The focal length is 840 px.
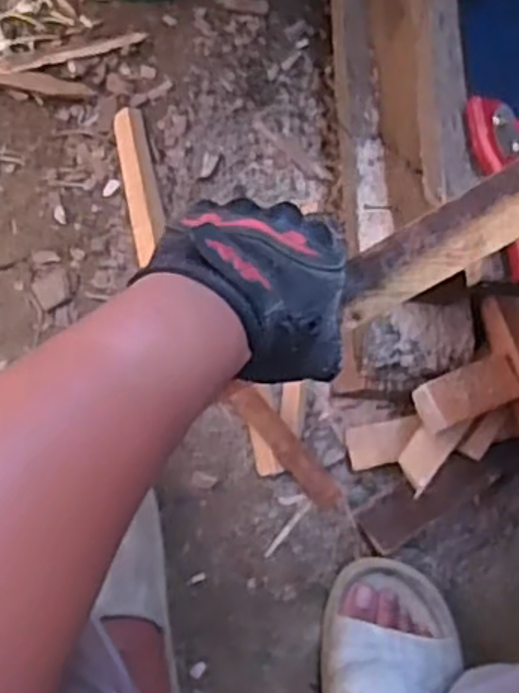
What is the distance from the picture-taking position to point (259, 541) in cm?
77.5

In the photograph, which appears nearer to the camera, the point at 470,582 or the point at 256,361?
the point at 256,361

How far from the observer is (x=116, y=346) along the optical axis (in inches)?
12.07

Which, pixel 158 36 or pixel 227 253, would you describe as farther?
pixel 158 36

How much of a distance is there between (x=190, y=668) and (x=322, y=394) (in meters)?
0.28

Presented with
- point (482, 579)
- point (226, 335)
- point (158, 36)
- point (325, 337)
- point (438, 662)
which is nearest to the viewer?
point (226, 335)

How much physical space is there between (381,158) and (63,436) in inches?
20.86

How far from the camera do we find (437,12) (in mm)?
639

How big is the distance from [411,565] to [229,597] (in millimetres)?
167

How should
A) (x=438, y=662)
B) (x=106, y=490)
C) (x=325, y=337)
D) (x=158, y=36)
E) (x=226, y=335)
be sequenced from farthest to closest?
(x=158, y=36)
(x=438, y=662)
(x=325, y=337)
(x=226, y=335)
(x=106, y=490)

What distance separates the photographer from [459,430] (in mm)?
720

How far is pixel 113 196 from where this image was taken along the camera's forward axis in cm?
84.3

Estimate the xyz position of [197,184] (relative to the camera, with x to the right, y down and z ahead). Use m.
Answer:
(-0.062, -0.162, 0.841)

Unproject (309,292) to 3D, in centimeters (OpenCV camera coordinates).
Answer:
(2.3, -2.5, 39.7)

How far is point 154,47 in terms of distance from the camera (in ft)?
2.83

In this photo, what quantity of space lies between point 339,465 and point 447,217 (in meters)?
0.37

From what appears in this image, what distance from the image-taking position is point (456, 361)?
0.73 meters

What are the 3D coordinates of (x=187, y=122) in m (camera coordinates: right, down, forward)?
(-0.073, -0.226, 0.850)

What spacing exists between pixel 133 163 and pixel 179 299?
543mm

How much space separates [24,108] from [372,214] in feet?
1.24

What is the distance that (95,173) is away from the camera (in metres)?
0.84

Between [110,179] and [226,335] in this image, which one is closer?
[226,335]

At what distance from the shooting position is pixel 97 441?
0.29 m
